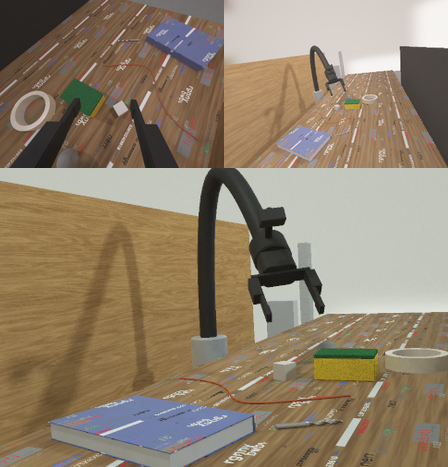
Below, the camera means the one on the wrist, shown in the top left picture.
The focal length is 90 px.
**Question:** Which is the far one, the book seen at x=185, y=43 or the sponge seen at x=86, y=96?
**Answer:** the book

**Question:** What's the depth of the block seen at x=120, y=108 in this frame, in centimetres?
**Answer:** 21.6 centimetres

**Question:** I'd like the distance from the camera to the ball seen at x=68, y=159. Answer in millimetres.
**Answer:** 174 millimetres

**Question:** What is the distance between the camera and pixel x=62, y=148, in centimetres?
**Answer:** 21.4 centimetres

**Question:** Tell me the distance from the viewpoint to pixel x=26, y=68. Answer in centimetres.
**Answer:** 32.2 centimetres

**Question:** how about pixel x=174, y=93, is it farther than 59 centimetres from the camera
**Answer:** no

